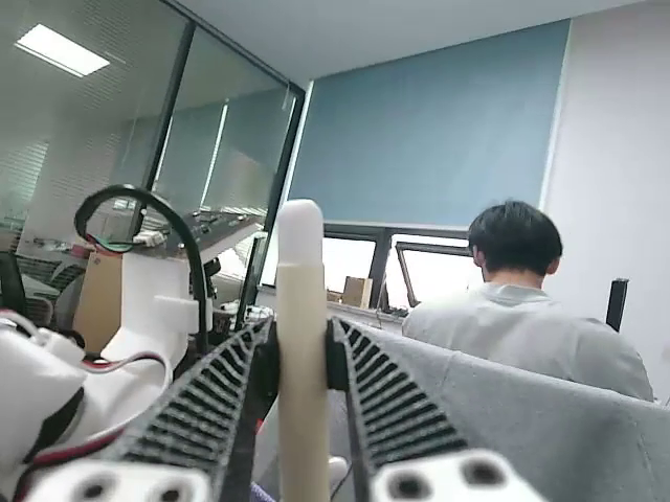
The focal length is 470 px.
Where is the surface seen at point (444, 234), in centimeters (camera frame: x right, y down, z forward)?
(62.4, -6.2, 256.7)

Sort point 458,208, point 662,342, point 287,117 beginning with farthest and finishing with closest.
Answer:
1. point 287,117
2. point 458,208
3. point 662,342

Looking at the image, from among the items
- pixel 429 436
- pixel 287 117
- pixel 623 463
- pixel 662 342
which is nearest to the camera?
pixel 429 436

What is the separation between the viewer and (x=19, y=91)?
2.485 metres

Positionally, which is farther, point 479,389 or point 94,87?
point 94,87

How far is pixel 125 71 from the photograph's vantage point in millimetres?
2843

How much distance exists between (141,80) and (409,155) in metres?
1.697

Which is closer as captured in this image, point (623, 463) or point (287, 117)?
point (623, 463)

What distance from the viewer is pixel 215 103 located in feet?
10.833

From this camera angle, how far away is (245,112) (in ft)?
11.355

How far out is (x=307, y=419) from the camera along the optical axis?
128 mm

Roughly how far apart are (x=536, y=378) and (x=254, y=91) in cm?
331.8

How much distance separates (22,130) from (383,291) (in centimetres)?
211.8

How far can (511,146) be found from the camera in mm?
2457

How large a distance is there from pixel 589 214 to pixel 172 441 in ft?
7.743

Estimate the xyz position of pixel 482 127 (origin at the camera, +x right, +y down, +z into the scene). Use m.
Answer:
(0.837, -0.652, 2.603)

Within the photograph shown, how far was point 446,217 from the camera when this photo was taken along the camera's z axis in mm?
2597

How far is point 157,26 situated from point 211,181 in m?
1.007

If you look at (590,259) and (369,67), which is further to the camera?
(369,67)

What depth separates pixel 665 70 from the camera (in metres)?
2.075

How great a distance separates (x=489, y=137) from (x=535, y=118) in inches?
9.43

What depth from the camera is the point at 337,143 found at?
328.9cm

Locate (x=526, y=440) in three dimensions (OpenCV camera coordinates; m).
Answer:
(0.217, 0.215, 0.526)
